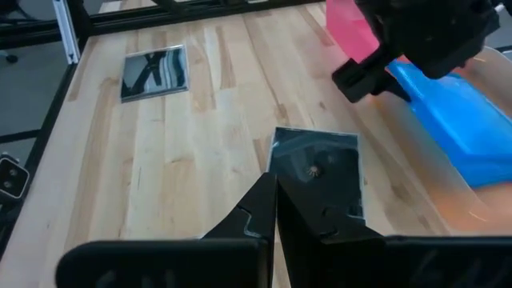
the blue case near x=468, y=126 along-axis distance ahead of gripper: 21.2 centimeters
side offset from the gripper to the blue case: right by 25.5 centimeters
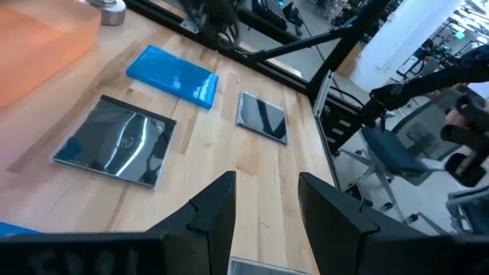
the blue case near x=158, y=69 along-axis distance ahead of gripper: 36.5 centimeters
side offset from the gripper to the blue case near x=158, y=69: left by 17.1 centimeters
